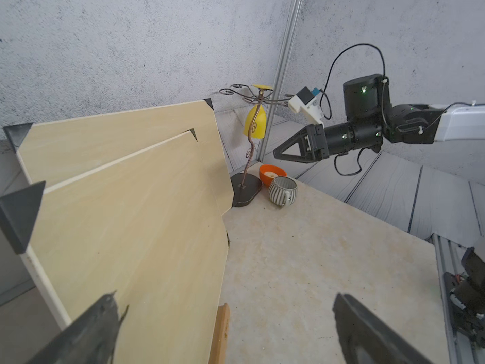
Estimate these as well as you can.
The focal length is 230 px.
Relative to the gripper, is the black corner cap at (x=13, y=208) on the left? (yes/no)
=> Yes
Would you say the end effector should go up or down, in its camera view, to point directly at the black corner cap at (x=13, y=208)?
=> Up
Determine the axial distance between the fingertips and the black corner cap at (x=13, y=208). Roughly is fine.
=> 4 centimetres
